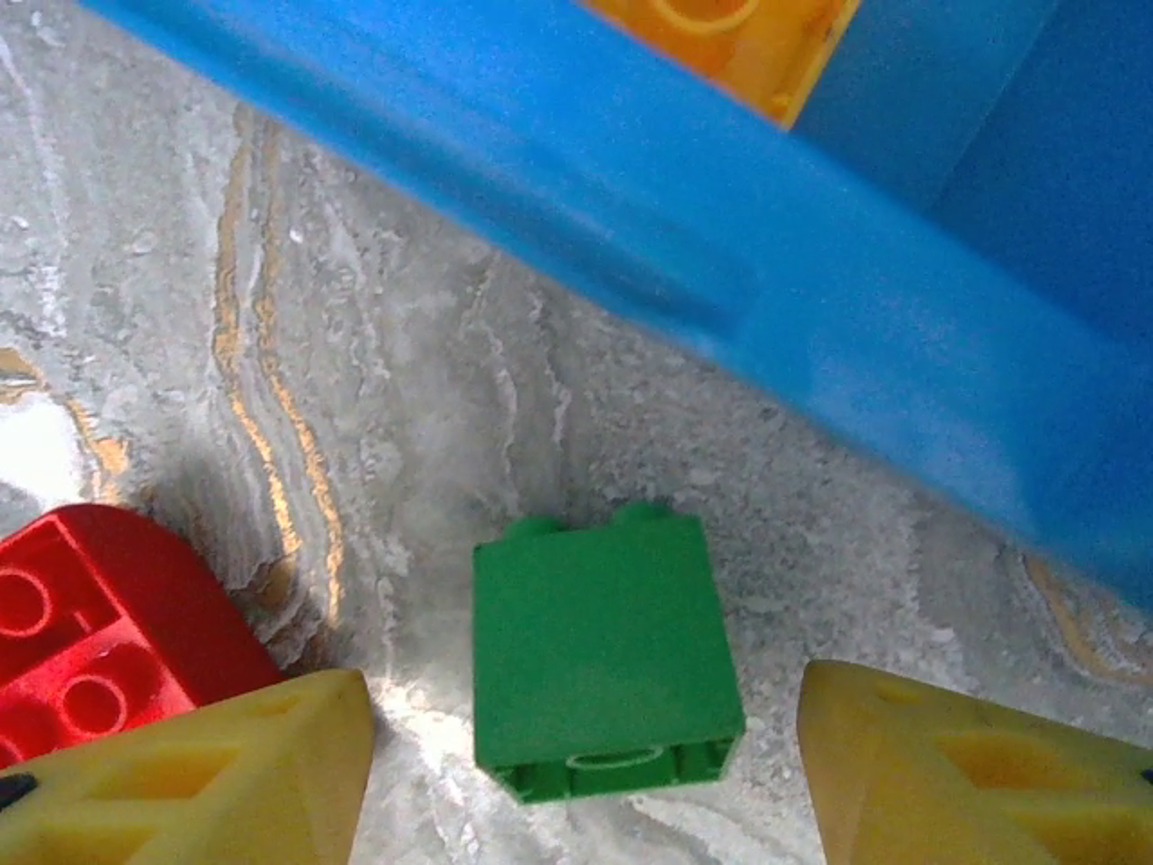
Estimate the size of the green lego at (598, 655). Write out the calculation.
Physical span ~ 3.7 cm
Endpoints: (582, 530), (616, 791)
Span in the image = sqrt((616 - 582)**2 + (791 - 530)**2) = 263 px
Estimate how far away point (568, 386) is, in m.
0.104
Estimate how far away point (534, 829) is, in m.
0.117
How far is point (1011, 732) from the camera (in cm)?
7.0
